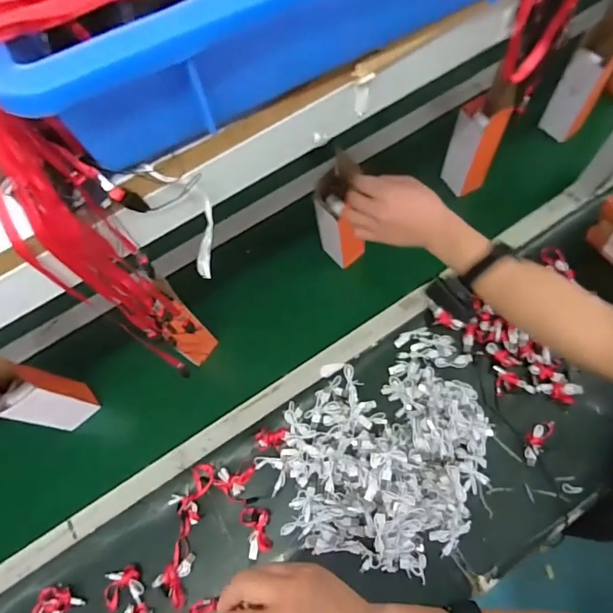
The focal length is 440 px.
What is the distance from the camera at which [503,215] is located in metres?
1.014

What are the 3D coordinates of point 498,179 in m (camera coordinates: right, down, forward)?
(0.447, -0.293, 1.020)

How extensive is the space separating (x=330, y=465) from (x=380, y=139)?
671 mm

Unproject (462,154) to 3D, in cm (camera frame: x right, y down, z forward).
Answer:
(28.8, -27.8, 81.3)

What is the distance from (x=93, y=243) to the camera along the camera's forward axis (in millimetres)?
294

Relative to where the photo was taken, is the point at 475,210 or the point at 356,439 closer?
the point at 356,439

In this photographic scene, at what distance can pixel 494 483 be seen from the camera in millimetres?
679

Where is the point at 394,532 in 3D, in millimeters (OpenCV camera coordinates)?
(127, 328, 615)

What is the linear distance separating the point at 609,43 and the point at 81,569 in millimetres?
1241

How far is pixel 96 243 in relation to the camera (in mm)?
296

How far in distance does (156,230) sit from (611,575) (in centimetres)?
167.3

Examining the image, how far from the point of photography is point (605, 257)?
804 mm

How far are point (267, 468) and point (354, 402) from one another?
18.1cm

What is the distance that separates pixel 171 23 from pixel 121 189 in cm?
10.7

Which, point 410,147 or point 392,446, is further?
point 410,147

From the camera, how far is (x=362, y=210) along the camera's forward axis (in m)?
0.578

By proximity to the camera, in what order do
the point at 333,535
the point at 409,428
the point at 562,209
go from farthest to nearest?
the point at 562,209 > the point at 409,428 > the point at 333,535

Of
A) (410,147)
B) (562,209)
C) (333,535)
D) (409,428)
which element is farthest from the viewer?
(410,147)

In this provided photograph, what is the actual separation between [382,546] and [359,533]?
46 mm

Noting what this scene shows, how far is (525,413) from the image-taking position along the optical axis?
0.739 m

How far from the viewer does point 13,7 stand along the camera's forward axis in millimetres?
207

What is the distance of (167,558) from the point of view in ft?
2.228

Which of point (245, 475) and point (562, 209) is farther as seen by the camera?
point (562, 209)
